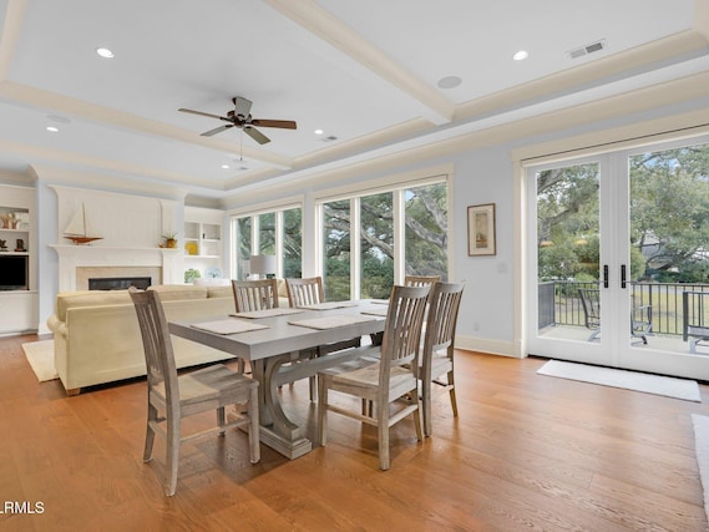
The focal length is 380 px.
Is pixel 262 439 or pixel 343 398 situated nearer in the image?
pixel 262 439

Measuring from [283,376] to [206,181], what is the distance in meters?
6.23

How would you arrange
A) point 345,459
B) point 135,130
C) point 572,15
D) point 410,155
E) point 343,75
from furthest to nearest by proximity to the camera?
point 410,155 → point 135,130 → point 343,75 → point 572,15 → point 345,459

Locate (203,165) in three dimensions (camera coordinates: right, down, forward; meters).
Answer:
(-2.58, -1.72, 6.43)

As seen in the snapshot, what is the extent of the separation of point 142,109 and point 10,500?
383cm

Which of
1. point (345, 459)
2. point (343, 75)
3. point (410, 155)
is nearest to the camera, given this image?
point (345, 459)

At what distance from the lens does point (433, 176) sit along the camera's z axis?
17.0ft

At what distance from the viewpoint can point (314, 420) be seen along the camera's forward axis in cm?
270

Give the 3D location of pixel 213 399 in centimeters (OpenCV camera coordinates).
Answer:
(-74, 70, 198)

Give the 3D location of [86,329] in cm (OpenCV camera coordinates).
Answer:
(-234, 55, 325)

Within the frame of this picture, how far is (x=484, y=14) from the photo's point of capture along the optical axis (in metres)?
2.69

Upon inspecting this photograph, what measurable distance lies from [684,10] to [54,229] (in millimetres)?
8126

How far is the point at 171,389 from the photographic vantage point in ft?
6.03

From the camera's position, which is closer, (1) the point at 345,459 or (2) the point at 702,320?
(1) the point at 345,459

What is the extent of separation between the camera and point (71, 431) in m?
2.50

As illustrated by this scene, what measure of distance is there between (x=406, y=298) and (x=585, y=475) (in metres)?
1.30

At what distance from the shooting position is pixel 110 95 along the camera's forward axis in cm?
382

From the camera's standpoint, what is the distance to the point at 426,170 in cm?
524

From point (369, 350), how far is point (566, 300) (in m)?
2.58

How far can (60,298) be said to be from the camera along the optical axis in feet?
11.2

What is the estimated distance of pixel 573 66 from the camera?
3.44m

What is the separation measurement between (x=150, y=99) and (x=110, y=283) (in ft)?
13.7

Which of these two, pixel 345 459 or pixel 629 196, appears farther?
pixel 629 196
